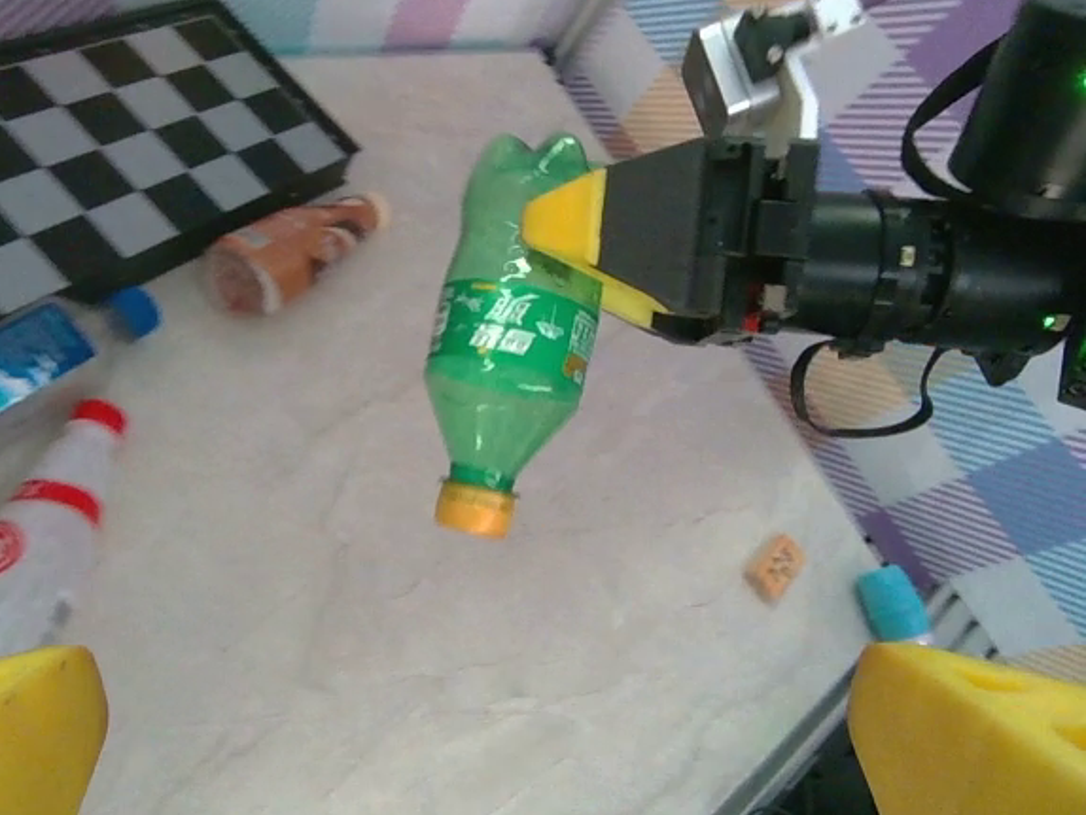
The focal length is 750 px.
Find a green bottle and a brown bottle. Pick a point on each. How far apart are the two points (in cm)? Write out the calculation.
Green bottle: pixel (515, 337), depth ≈ 27.8 cm
Brown bottle: pixel (280, 254), depth ≈ 49.2 cm
Difference in the image plane ≈ 16.1 cm
Depth difference = 49.2 - 27.8 = 21.4 cm
Total distance = sqrt(difference in the image plane^2 + depth difference^2) = sqrt(16.1^2 + 21.4^2) = 26.8 cm
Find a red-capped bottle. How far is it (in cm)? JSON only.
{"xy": [17, 536], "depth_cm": 35.9}
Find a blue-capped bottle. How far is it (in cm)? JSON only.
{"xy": [0, 375], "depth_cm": 38.6}
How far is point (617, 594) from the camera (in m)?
0.560
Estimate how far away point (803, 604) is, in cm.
63.9
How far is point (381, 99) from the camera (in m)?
0.696
